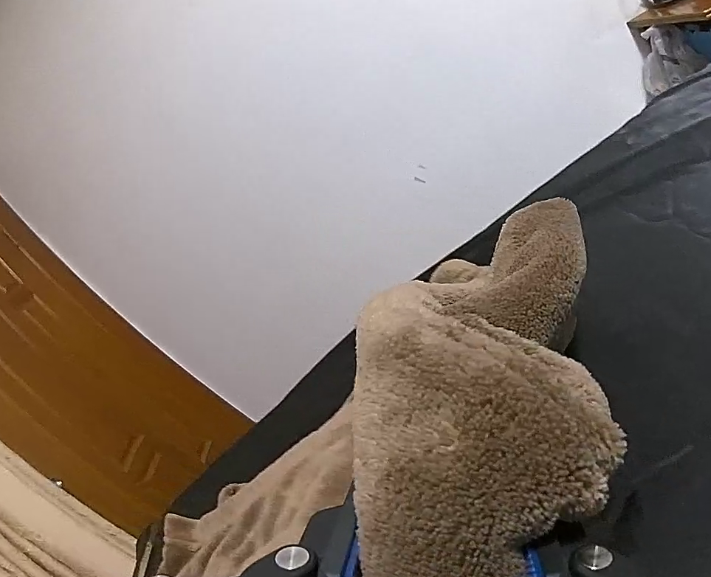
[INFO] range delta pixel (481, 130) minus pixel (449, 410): 54.2 inches.
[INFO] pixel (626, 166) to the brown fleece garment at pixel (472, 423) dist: 13.3 inches.
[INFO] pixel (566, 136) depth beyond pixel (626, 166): 43.6 inches.
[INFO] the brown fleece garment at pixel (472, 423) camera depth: 3.5 inches.
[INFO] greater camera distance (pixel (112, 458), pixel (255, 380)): Pixel (255, 380).
